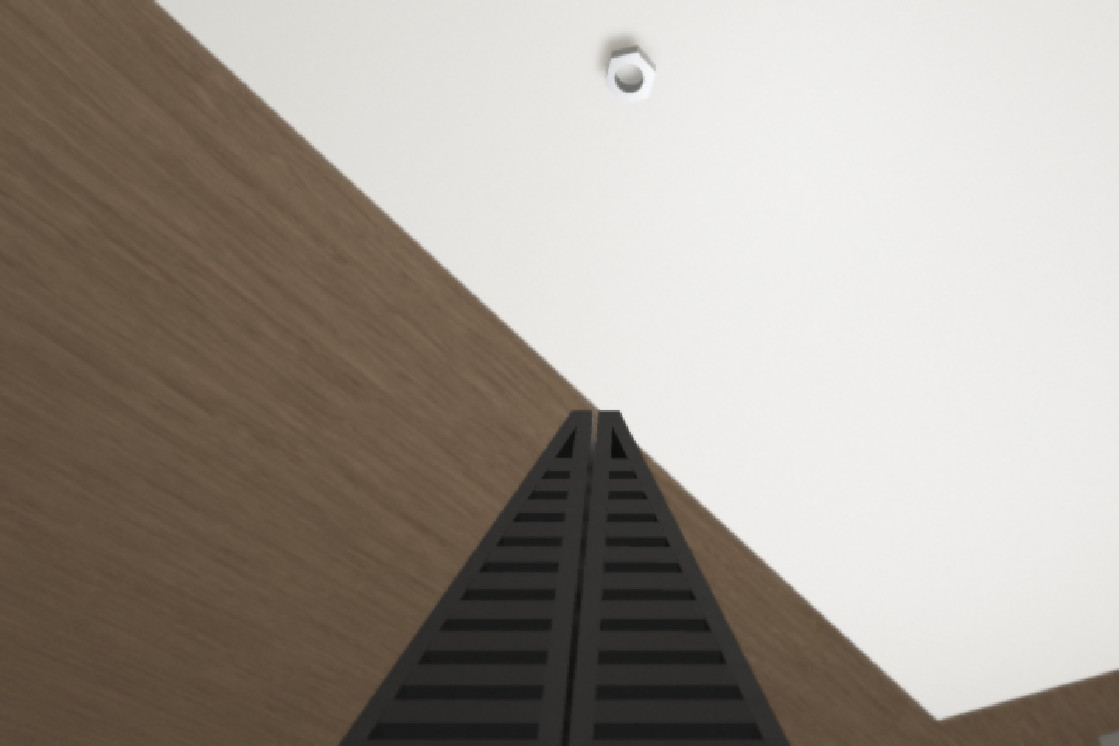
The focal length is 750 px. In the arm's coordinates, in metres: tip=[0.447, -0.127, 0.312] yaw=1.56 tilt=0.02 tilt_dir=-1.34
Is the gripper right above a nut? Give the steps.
Nut: pixel (625, 89)
Spot straight below the gripper: (631, 72)
Gap right in the picture ≈ -0.002 m
Gap up in the picture ≈ -0.005 m
Picture right, in the arm's axes = (cos(yaw), sin(yaw)) = (cos(1.56), sin(1.56)) = (0.011, 1.000)
Picture up, in the arm's axes = (-sin(yaw), cos(yaw)) = (-1.000, 0.011)
Move = gap right × picture right + gap up × picture up = -0.002 × (0.011, 1.000) + (-0.005) × (-1.000, 0.011) = (0.005, -0.002) m
Goal = tip + move = (0.447, -0.127) + (0.005, -0.002) = (0.452, -0.129) m
Length of the move = √(0.005² + (-0.002)²) = 0.005 m
Lined up (within 0.02 m)? 0.005 < 0.02, so yes
